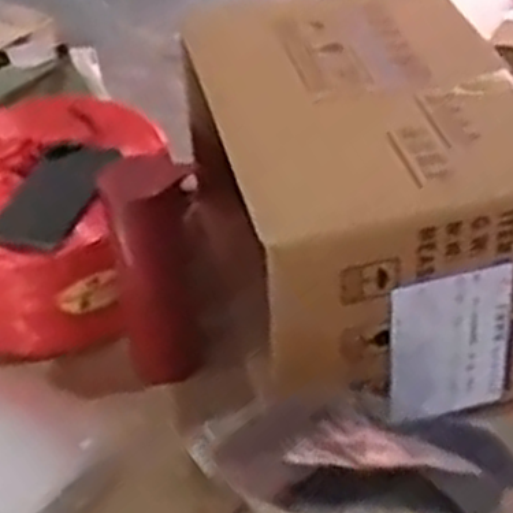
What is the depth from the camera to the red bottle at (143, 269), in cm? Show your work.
Edge pixels: (144, 156), (154, 386)
Real size across the view ≈ 20.7 cm
Size in the image = √((154 − 144)² + (386 − 156)²) = 230 px
Focal length ≈ 1090 px
Depth = focal length × real size / size in the image = 1090 × 20.7 / 230 = 98.1 cm
